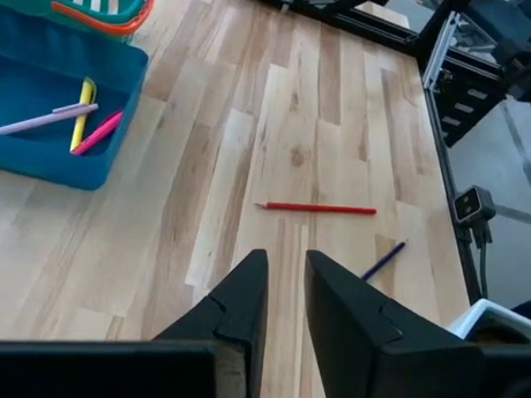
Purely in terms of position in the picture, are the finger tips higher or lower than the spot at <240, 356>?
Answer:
Higher.
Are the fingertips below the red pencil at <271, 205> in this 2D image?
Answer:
Yes.
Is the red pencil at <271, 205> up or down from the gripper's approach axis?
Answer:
Down.
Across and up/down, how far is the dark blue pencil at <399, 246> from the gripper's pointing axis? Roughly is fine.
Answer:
Right by 18 centimeters, down by 17 centimeters.
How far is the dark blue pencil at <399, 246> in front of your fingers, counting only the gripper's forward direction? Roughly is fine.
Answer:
About 35 centimeters.
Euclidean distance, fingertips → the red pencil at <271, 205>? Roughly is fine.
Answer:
About 36 centimeters.
